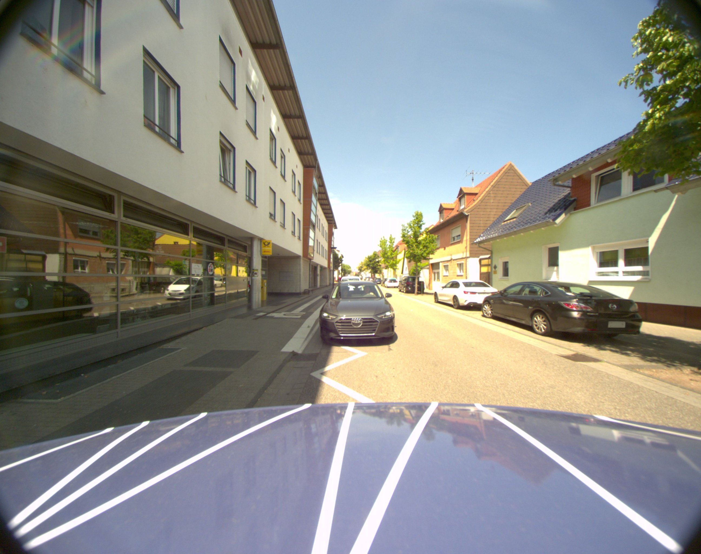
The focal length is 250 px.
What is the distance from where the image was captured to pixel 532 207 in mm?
14371

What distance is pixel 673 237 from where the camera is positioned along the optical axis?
7519mm

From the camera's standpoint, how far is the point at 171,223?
6.67 metres

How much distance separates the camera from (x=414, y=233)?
820 inches

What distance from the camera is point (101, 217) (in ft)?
15.6

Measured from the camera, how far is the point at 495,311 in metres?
8.54

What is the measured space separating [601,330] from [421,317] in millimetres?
5378

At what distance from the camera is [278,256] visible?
17.6m

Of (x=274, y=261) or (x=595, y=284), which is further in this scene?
(x=274, y=261)

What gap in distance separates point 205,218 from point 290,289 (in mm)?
12707

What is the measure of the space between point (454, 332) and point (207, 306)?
9544 millimetres

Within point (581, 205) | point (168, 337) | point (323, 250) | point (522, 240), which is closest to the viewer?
point (168, 337)

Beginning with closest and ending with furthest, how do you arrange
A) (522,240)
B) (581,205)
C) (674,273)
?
(674,273) → (581,205) → (522,240)

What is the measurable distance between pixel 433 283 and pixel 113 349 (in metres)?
28.5

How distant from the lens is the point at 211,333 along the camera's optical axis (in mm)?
6687

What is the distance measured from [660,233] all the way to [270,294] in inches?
778

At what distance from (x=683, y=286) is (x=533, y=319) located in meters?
4.92

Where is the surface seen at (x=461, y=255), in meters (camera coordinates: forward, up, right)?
(21.66, 2.12, 9.64)

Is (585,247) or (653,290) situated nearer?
(653,290)

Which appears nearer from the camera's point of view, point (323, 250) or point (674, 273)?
point (674, 273)

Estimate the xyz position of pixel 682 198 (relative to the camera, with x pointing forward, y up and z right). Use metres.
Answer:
(6.89, 2.26, 9.24)

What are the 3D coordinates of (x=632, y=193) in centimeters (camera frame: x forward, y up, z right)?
(881, 308, 1003)

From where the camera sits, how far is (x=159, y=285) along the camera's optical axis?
6796mm
